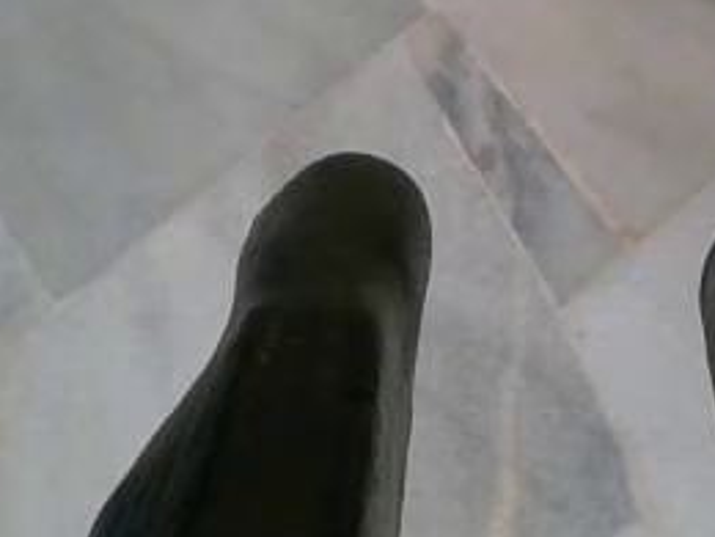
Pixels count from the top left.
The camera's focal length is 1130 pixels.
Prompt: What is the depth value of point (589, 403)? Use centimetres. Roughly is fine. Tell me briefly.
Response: 65 centimeters.

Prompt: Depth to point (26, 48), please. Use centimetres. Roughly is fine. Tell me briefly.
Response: Depth: 79 centimeters.

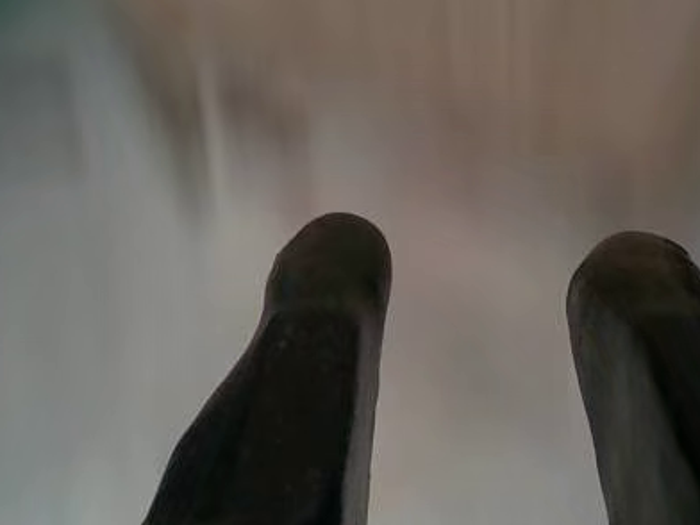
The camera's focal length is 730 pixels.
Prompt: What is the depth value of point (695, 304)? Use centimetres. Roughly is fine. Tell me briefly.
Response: 8 centimeters.

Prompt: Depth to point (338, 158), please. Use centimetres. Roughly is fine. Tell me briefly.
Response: Depth: 84 centimeters.

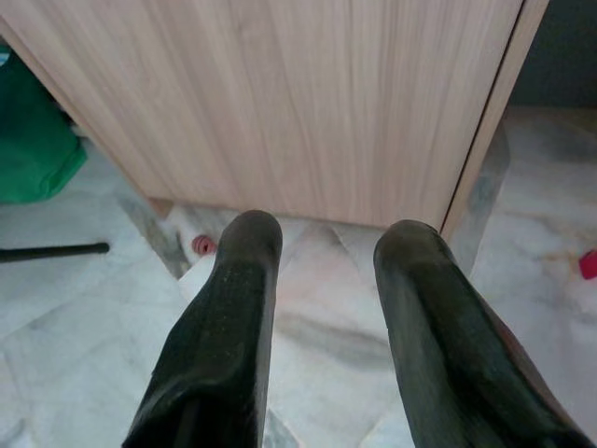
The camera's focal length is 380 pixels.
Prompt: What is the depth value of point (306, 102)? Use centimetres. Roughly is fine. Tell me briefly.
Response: 43 centimeters.

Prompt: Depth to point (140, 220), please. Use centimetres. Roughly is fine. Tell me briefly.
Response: Depth: 82 centimeters.

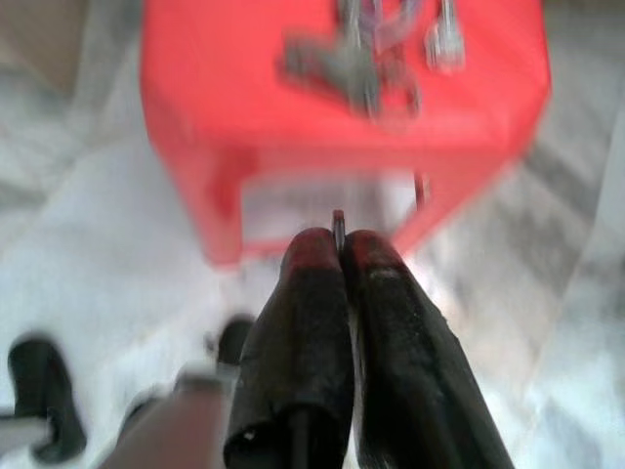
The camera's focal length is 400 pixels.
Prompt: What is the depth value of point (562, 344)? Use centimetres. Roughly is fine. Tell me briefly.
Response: 68 centimeters.

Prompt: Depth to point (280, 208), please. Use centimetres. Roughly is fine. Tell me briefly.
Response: Depth: 68 centimeters.

